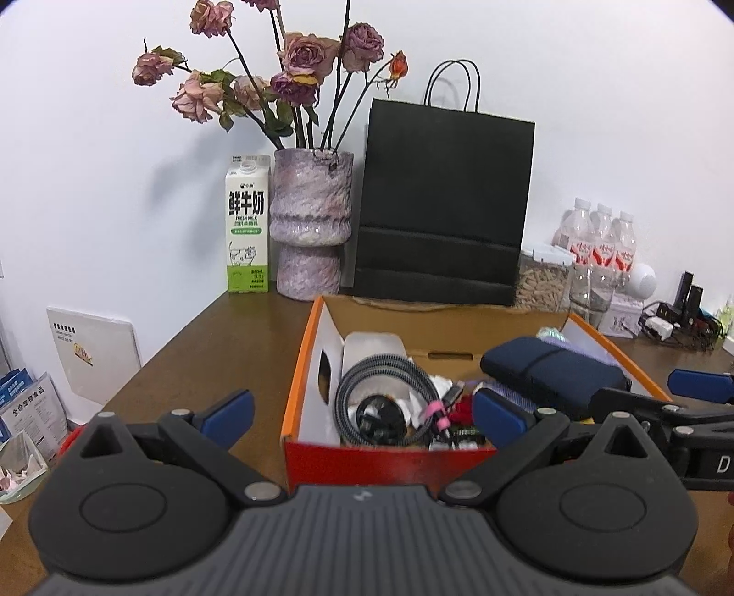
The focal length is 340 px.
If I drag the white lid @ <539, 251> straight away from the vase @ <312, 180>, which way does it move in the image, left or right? Right.
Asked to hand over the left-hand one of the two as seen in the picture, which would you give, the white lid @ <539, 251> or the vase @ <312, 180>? The vase.
